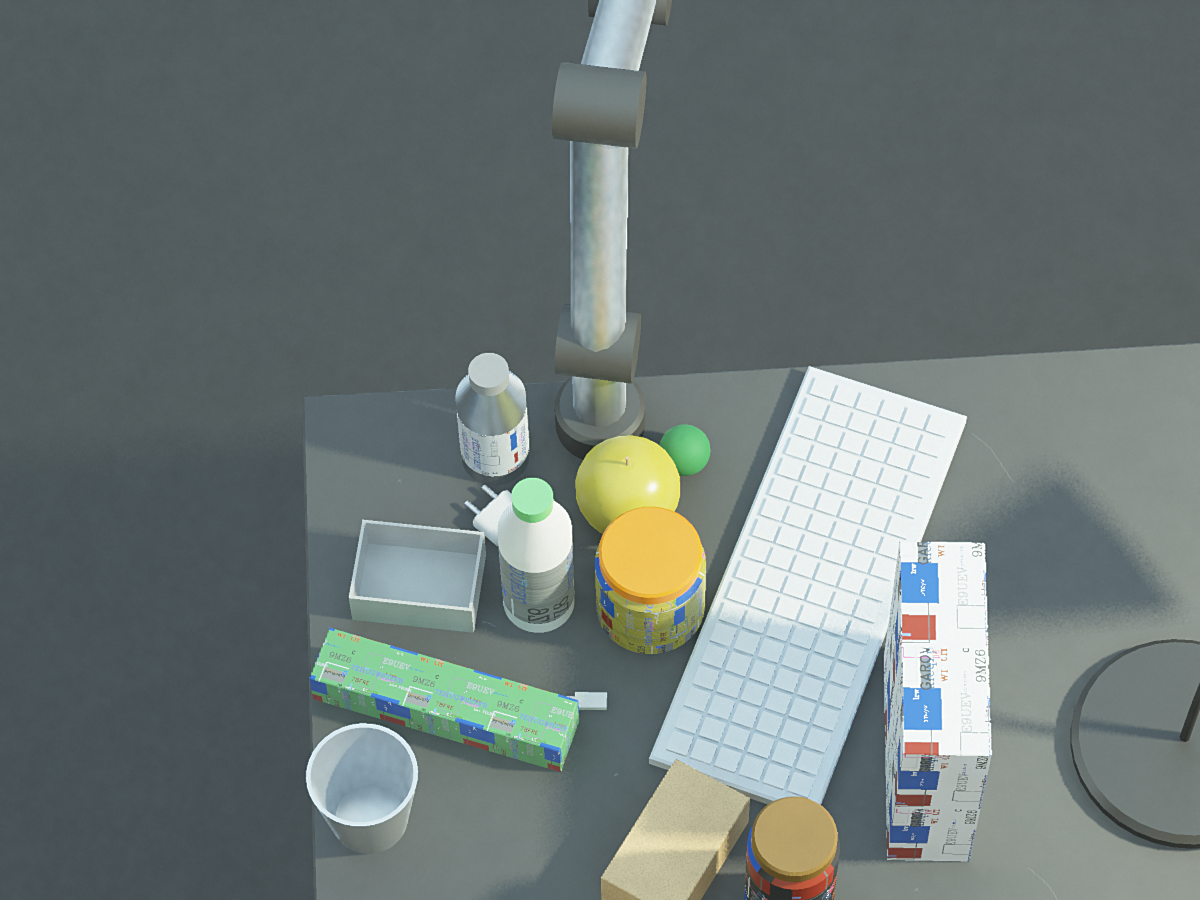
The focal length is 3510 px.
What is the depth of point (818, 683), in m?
2.61
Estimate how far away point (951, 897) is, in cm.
254.7
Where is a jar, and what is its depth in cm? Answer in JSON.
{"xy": [792, 852], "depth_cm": 240.7}
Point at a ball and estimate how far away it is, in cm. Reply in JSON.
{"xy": [686, 448], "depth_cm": 268.7}
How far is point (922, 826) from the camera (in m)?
2.50
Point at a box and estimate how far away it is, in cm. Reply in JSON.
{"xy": [445, 699], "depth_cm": 258.7}
